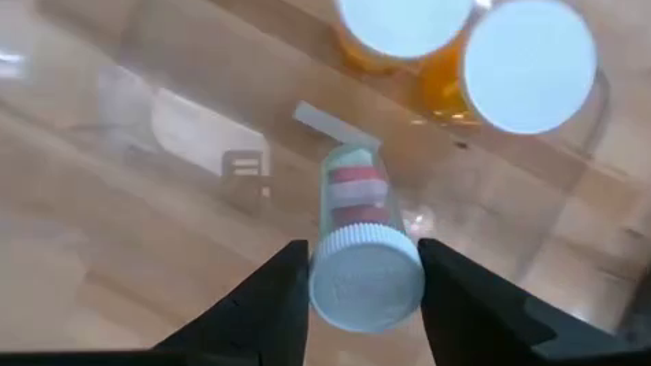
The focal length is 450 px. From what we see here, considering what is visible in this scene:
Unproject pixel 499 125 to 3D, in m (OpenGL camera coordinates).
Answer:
(0.057, 0.019, -0.144)

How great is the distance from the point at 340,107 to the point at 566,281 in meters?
0.15

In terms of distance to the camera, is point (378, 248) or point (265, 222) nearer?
point (378, 248)

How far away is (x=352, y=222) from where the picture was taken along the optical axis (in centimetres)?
10.1

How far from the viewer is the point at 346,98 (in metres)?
0.22

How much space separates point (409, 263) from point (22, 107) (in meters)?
0.21

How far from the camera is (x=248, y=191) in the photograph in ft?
0.72

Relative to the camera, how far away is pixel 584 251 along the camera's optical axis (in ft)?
0.75

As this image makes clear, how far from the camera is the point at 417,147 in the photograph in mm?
220

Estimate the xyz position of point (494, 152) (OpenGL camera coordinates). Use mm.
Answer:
(85, 15, -222)

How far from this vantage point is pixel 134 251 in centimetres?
22.0

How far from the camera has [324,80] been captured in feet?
0.70

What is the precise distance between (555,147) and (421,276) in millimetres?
163

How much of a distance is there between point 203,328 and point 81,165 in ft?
0.60

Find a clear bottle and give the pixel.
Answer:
[357,239]

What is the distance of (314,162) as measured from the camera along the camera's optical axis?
0.22 metres

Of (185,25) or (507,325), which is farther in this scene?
(185,25)
